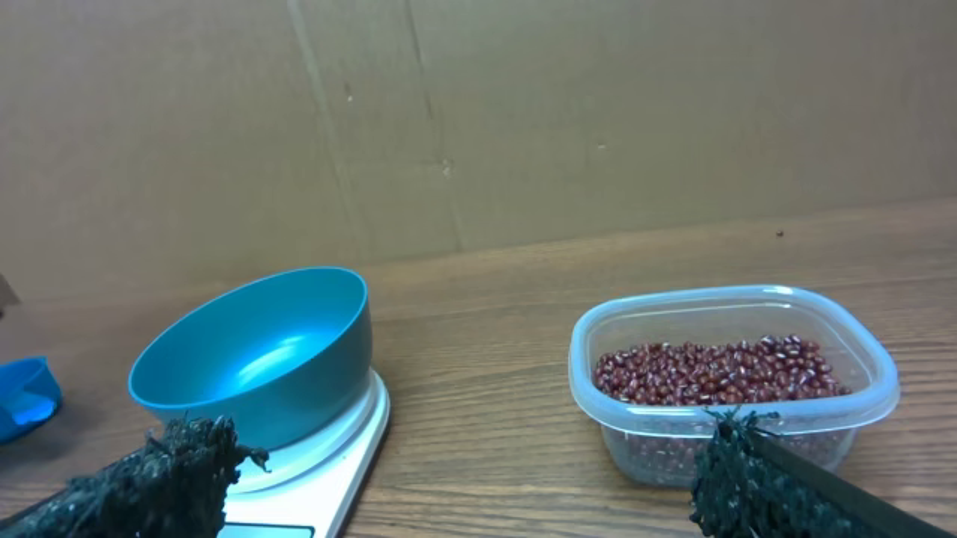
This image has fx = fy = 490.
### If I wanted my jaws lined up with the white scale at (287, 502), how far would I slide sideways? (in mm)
It comes to 117 mm to the left.

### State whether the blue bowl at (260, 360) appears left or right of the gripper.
I'd say left.

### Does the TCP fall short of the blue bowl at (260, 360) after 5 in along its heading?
yep

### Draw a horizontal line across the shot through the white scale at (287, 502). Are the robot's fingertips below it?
Nope.

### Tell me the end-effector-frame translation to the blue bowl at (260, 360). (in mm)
Move 181 mm to the left, 170 mm down and 264 mm forward.

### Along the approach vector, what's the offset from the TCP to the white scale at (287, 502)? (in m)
Around 0.140 m to go.

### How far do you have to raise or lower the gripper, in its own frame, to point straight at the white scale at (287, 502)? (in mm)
Move 187 mm down.

